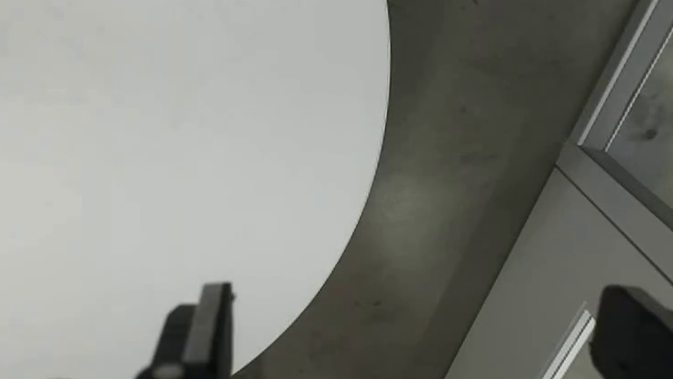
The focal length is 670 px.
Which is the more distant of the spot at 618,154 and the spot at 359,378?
The spot at 359,378 is further.
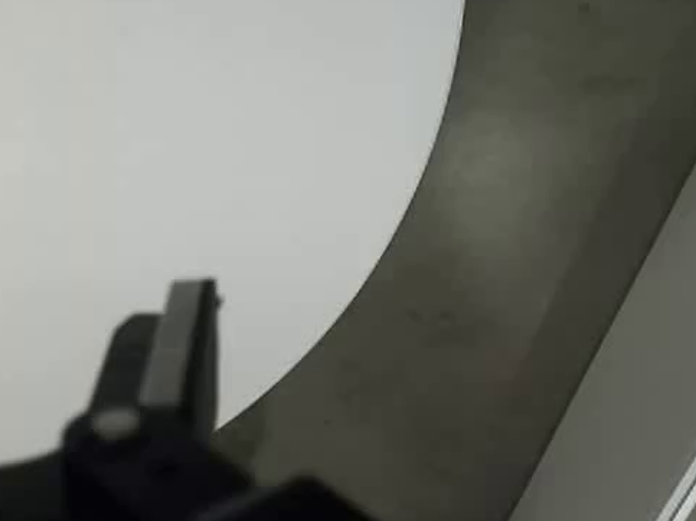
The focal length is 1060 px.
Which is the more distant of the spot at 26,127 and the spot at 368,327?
The spot at 368,327 is further.
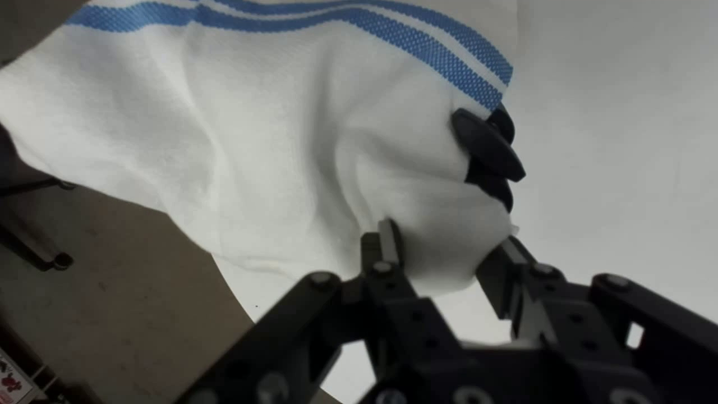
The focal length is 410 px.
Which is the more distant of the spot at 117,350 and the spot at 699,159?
The spot at 117,350 is further.
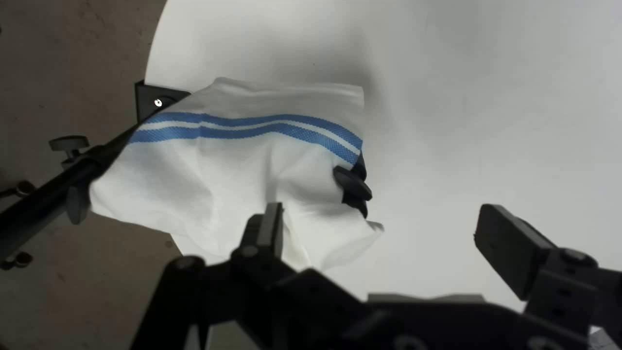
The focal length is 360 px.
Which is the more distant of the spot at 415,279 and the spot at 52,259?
The spot at 52,259 is further.
